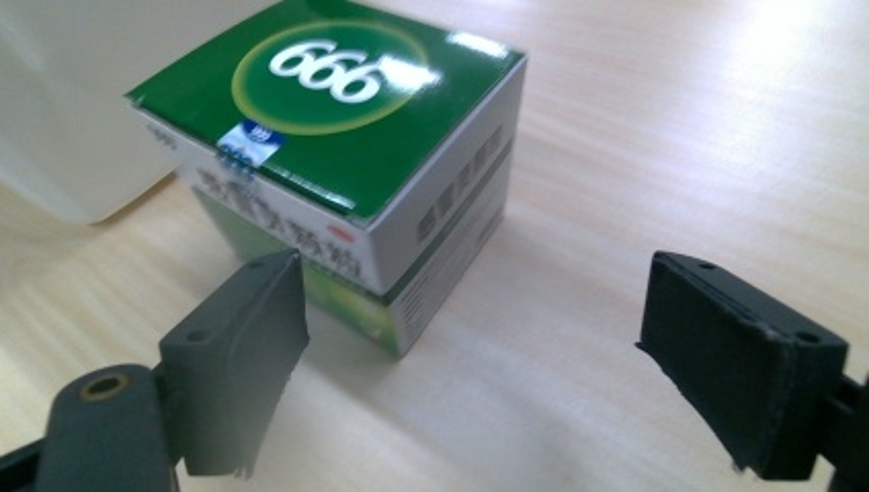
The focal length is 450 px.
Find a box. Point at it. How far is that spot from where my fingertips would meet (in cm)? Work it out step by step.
Where the fingertips would meet: at (469, 271), depth: about 11.2 cm
Box: at (343, 154), depth: about 10.5 cm
Ahead = object depth - fingertip depth = 10.5 - 11.2 = -0.7 cm
Right of the fingertips: about -3.0 cm
Down from the fingertips: about -2.8 cm
Straight-line distance = sqrt(ahead^2 + right^2 + down^2) = sqrt((-0.7)^2 + (-3.0)^2 + (-2.8)^2) = 4.2 cm
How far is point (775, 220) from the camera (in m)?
0.184
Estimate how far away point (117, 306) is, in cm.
16.9
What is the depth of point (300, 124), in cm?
11.1
